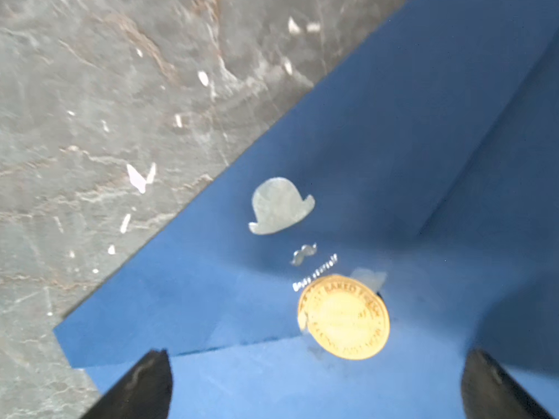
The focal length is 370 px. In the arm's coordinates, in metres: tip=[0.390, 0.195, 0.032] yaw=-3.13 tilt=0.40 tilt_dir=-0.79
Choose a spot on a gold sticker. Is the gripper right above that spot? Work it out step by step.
Gold sticker: pixel (343, 318)
Where the gripper would land: (341, 325)
Error right in the image ~ 0.000 m
Error up in the image ~ 0.002 m
Image right, in the arm's axes = (cos(yaw), sin(yaw)) = (cos(-3.13), sin(-3.13)) = (-1.000, -0.012)
Image up, in the arm's axes = (-sin(yaw), cos(yaw)) = (0.012, -1.000)
Move = error right * image right + error up * image up = 0.000 * (-1.000, -0.012) + 0.002 * (0.012, -1.000) = (0.000, -0.002) m
Goal = tip + move = (0.390, 0.195) + (0.000, -0.002) = (0.390, 0.193) m
Length of the move = sqrt(0.000**2 + (-0.002)**2) = 0.002 m
Lined up (within 0.02 m)? 0.002 < 0.02, so yes
